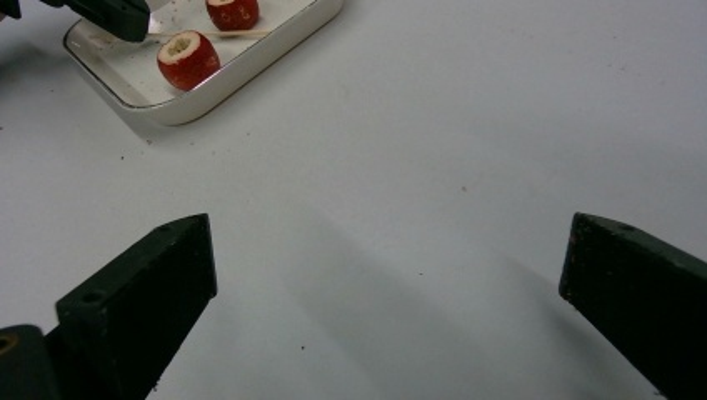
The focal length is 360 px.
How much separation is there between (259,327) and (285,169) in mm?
66

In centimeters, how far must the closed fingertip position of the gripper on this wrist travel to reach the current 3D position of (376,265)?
1.9

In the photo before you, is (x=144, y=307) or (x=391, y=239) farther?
(x=391, y=239)

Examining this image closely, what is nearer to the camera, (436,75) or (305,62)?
(436,75)

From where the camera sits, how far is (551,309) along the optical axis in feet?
0.342

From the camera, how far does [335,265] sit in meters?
0.126

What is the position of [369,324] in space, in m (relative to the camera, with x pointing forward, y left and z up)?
(0.112, -0.005, -0.039)

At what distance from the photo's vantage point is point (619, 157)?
0.127m

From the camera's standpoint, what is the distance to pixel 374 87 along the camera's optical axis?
0.174 m

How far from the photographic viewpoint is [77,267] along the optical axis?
0.487 feet

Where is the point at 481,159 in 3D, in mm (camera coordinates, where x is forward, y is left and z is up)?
(138, -49, 15)

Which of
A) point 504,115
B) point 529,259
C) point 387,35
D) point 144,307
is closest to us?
point 144,307

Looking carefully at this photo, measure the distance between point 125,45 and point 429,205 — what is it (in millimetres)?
239

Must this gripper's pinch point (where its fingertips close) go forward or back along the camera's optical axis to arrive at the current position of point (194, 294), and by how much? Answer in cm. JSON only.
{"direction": "back", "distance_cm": 3.2}

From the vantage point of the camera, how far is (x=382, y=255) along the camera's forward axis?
0.408 feet

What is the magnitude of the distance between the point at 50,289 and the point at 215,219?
0.235ft

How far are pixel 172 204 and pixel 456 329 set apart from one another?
0.126 metres

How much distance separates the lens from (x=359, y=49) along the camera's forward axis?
0.193 metres

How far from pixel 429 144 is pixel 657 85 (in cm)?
9.1

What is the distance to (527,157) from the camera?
0.442 ft

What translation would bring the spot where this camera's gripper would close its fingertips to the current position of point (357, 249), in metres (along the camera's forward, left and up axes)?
(0.015, 0.007, -0.011)

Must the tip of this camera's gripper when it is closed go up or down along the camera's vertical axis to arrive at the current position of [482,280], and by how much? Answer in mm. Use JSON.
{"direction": "down", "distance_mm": 19}

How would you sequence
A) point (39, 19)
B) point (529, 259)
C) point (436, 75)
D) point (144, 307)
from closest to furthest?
point (144, 307), point (529, 259), point (436, 75), point (39, 19)

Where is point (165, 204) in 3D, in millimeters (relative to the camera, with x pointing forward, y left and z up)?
(159, 82, -2)

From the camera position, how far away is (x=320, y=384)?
0.346 feet

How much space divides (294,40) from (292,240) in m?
0.121

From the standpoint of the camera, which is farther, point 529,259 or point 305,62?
point 305,62
